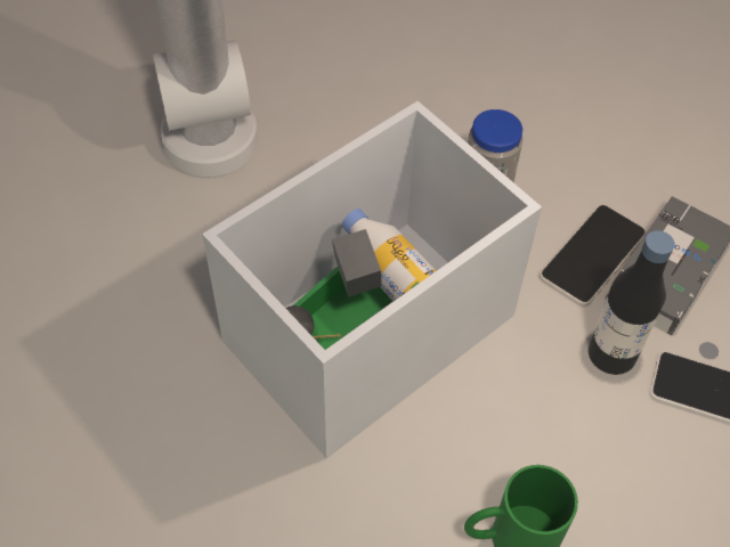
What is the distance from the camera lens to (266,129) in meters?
1.45

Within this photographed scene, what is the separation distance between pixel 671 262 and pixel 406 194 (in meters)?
0.34

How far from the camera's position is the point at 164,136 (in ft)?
4.58

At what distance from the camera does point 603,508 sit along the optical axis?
1145 mm

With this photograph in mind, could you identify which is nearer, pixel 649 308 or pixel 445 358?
pixel 649 308

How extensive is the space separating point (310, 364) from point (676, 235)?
0.55 m

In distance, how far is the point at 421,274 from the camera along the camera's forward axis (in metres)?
1.14

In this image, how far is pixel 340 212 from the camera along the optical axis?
3.999 feet

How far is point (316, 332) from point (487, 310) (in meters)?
0.21

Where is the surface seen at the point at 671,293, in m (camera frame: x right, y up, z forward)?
(0.376, -0.025, 1.262)

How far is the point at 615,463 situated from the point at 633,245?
12.14 inches

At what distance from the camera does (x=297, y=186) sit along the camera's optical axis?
3.666ft

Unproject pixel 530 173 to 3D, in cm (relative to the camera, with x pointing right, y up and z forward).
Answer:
(22.8, 13.7, 141.6)

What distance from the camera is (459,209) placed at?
4.027ft

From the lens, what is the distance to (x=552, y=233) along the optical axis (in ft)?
4.46

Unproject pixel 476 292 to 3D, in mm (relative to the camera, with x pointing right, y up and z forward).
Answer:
(123, -21, 1142)

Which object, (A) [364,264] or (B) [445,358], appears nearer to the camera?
(A) [364,264]

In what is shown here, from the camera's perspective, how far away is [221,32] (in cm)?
123.4

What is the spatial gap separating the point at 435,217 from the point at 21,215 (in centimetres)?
54.1

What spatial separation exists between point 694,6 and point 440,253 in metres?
0.64
